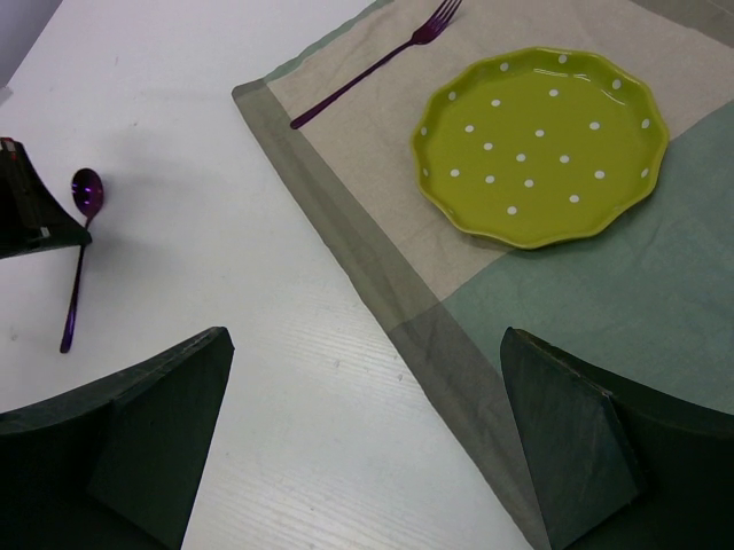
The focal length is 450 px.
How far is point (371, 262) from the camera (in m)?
0.378
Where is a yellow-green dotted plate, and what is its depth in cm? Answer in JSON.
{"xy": [544, 142], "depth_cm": 37.4}
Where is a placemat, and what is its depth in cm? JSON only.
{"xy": [635, 298], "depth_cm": 31.2}
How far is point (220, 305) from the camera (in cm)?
41.1
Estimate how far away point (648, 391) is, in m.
0.087
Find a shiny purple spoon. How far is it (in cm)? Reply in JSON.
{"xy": [87, 191], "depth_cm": 50.4}
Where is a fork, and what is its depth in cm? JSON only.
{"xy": [437, 23], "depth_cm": 46.1}
